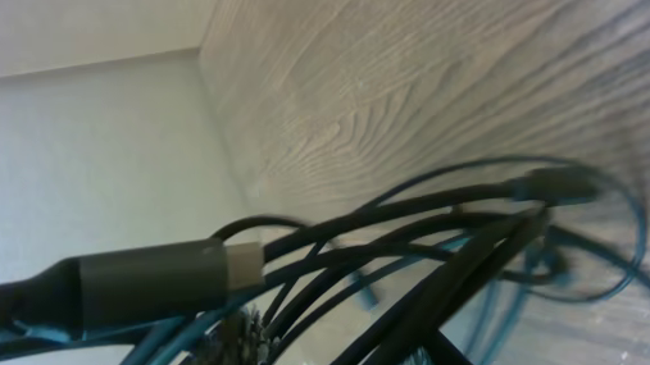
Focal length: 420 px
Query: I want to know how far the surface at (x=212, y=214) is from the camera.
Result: 86.9 centimetres
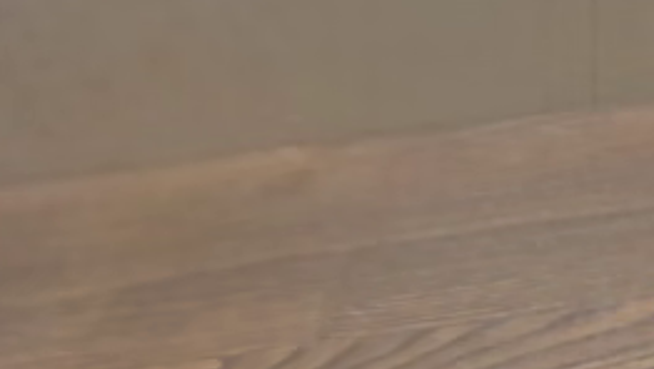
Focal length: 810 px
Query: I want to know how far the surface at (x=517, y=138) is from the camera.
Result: 58.2 centimetres
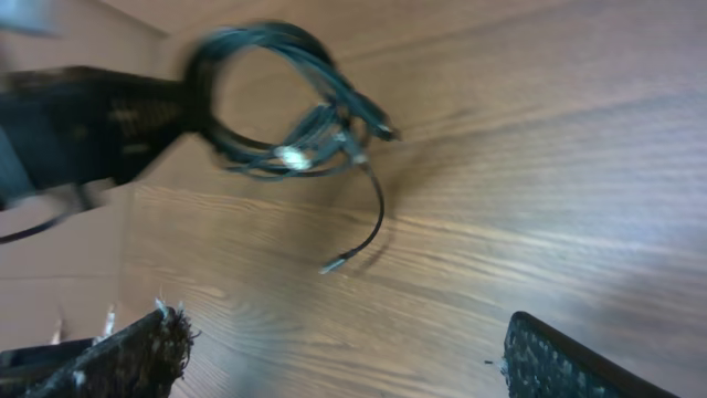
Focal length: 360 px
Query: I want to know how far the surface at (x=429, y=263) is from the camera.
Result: 38.4 centimetres
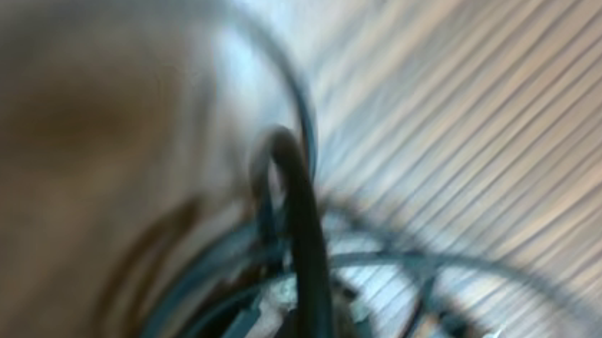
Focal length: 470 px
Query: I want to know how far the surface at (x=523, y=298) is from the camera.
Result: 19.0 centimetres
